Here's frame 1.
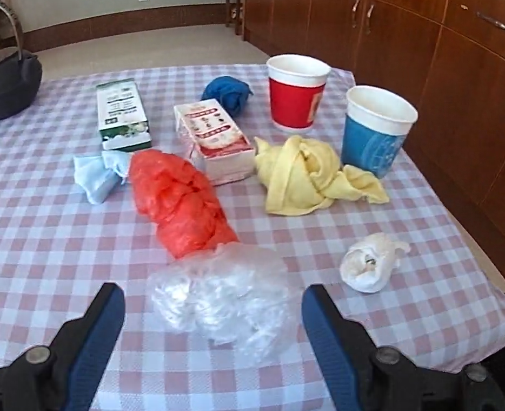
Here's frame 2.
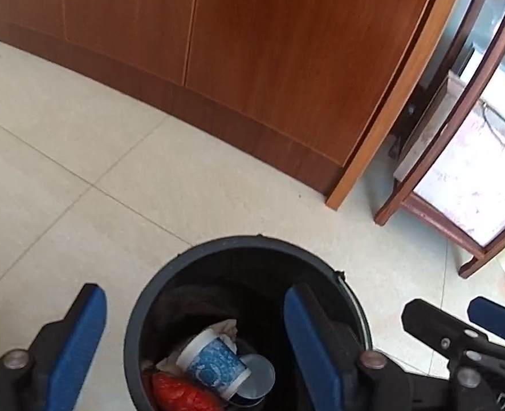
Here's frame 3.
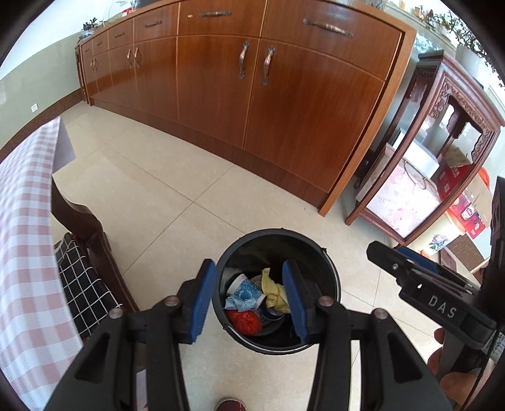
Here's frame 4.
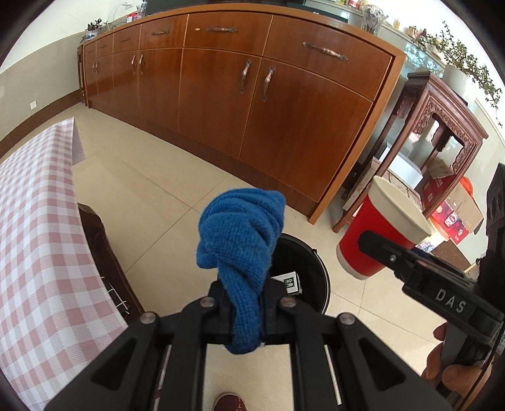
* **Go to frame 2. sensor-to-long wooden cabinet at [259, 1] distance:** 20.4 inches
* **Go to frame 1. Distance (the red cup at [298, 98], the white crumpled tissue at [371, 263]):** 8.2 inches
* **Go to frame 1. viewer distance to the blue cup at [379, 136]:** 11.2 inches
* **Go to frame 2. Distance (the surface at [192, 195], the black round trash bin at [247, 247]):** 13.8 inches
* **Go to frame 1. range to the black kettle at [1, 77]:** 13.4 inches
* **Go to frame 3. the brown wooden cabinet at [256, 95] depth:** 21.6 inches
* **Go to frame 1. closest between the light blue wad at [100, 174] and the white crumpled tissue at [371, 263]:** the white crumpled tissue
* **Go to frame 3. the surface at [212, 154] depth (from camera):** 34.5 inches
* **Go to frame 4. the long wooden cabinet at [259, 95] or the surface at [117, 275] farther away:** the long wooden cabinet at [259, 95]
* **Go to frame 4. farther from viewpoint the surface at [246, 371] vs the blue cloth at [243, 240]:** the surface at [246, 371]
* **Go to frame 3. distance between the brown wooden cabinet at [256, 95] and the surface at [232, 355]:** 31.0 inches
